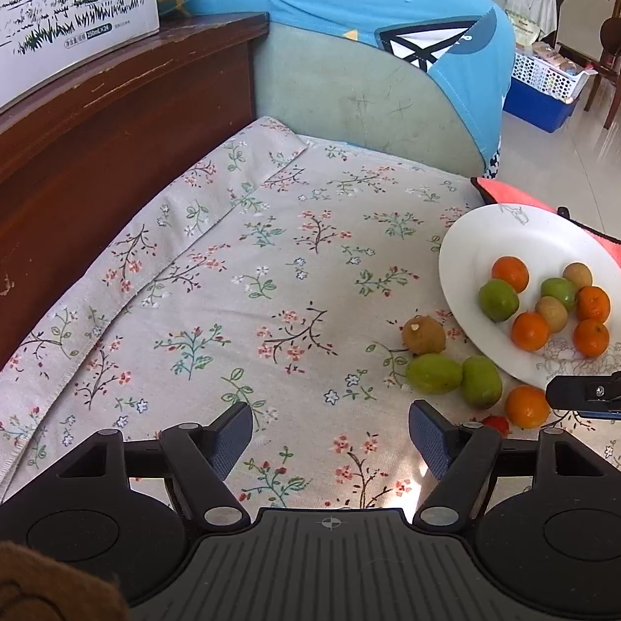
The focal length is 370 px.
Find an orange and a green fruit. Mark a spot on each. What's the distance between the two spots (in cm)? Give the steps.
Orange: pixel (525, 405), depth ~ 21.1 cm
Green fruit: pixel (432, 374), depth ~ 22.5 cm
Gap across the image ~ 6.5 cm
Depth gap = 22.5 - 21.1 = 1.4 cm
Straight-line distance = sqrt(gap across the image**2 + depth gap**2) = sqrt(6.5**2 + 1.4**2) = 6.6 cm
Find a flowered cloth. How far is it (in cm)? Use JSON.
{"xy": [267, 280], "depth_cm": 29.2}
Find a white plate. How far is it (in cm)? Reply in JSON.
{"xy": [548, 242], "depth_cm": 32.3}
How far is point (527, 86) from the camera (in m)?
1.295
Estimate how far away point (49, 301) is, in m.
0.228
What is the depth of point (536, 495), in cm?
6.2
